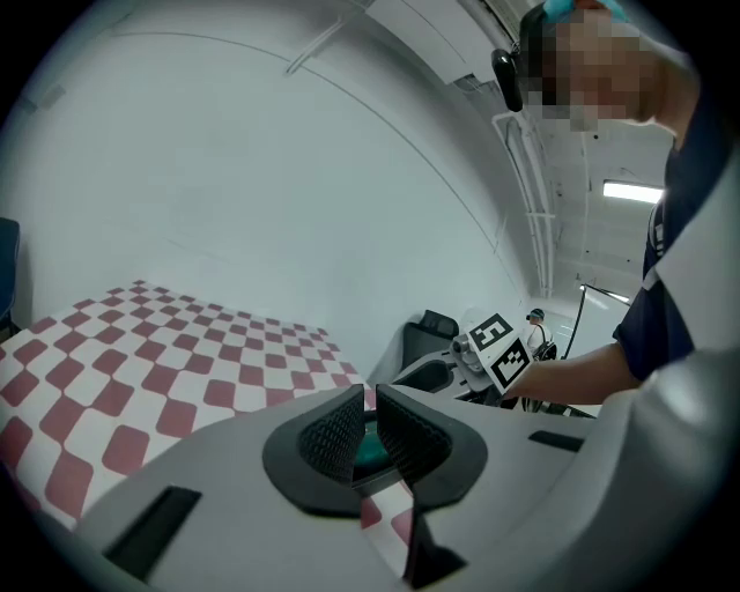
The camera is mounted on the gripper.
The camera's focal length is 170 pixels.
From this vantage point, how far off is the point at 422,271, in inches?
Maybe 49.8 in.
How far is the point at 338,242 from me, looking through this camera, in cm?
About 90.2 cm from the camera.
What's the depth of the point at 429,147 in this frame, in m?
1.028 m or so.
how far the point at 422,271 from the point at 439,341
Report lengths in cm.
It comes to 56.4 cm.
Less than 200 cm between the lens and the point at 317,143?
yes
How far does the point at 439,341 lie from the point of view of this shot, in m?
The camera is 1.284 m from the point at 439,341.
